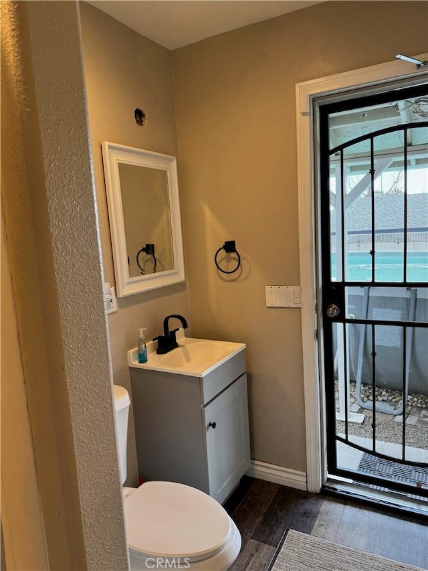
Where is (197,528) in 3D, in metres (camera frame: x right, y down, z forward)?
(-0.06, 0.88, 1.42)

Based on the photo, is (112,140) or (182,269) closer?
(112,140)

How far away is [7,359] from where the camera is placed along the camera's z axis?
62 centimetres

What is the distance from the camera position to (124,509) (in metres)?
0.79

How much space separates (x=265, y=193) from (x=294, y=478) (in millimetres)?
1637

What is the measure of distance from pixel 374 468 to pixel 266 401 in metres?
0.71

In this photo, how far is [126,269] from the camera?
6.52 ft

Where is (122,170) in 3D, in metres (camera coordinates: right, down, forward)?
(-0.46, -0.57, 1.95)

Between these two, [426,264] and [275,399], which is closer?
[426,264]

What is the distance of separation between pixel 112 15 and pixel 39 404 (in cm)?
193

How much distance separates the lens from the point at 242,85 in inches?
83.4

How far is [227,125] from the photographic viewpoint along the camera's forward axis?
2.19 meters

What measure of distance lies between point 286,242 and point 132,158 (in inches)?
36.1

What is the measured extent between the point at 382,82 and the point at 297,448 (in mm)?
1954

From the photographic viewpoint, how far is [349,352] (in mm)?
2193

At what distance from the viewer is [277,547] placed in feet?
6.11

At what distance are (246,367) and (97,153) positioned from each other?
1426 millimetres

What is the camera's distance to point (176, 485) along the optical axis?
1.65m

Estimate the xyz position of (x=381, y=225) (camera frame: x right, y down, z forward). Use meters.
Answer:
(0.86, -0.31, 2.01)

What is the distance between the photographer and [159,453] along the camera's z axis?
204cm
